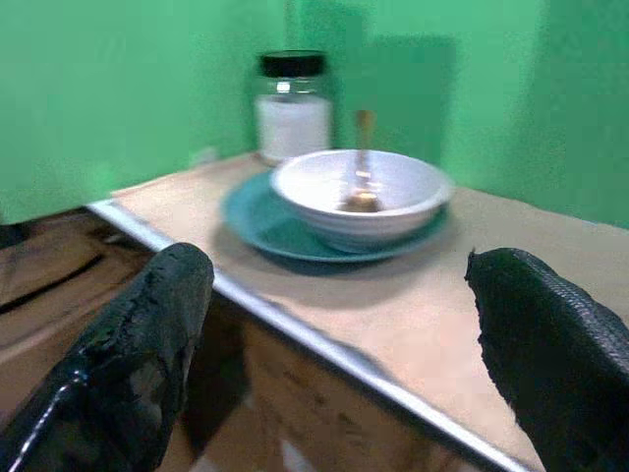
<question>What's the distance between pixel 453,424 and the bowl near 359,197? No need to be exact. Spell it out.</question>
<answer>twenty-three centimetres</answer>
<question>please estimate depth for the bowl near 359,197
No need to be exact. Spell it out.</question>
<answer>forty centimetres</answer>
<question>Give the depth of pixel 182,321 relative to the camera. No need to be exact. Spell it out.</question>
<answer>eight centimetres</answer>
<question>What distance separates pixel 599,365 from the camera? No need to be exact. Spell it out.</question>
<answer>six centimetres</answer>
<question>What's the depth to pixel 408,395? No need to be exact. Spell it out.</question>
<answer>twenty-four centimetres</answer>
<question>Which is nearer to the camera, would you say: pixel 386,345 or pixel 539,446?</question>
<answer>pixel 539,446</answer>
